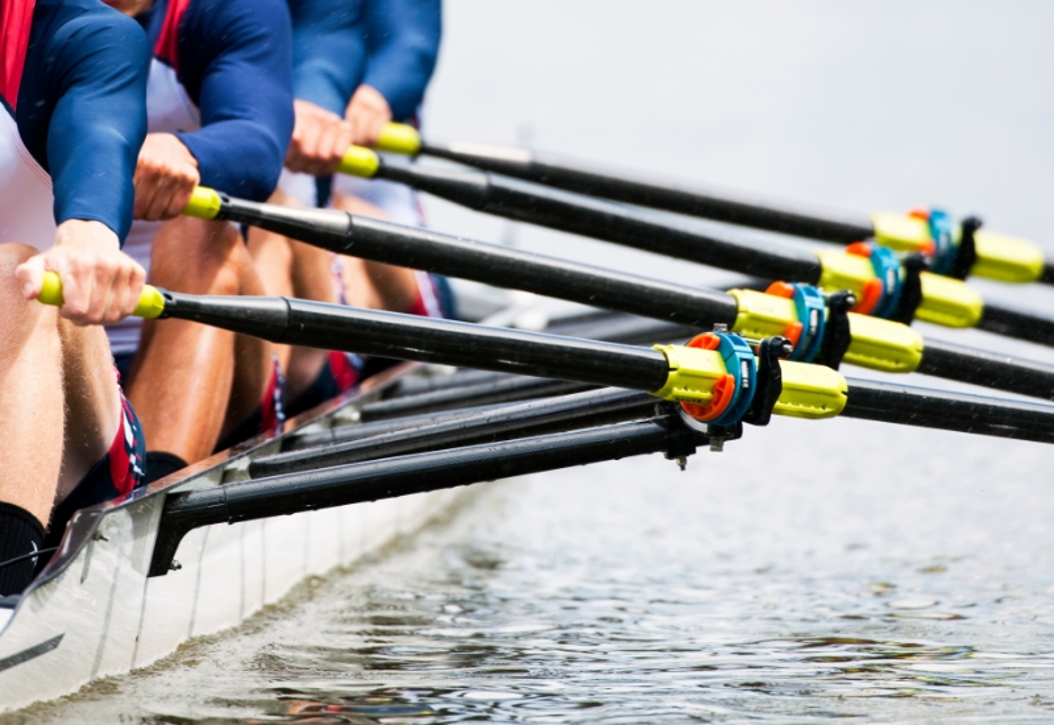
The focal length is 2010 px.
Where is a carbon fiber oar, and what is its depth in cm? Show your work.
Pixel: (745, 208)
Endpoints: (381, 140), (1050, 266)
Apparent span = √((1050 − 381)² + (266 − 140)²) = 681 px
True span ≈ 111.6 cm
Distance = focal length × true span / apparent span = 2010 × 111.6 / 681 = 329.4 cm
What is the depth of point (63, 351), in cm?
199.1
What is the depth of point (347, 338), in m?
1.975
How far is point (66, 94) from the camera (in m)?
2.113
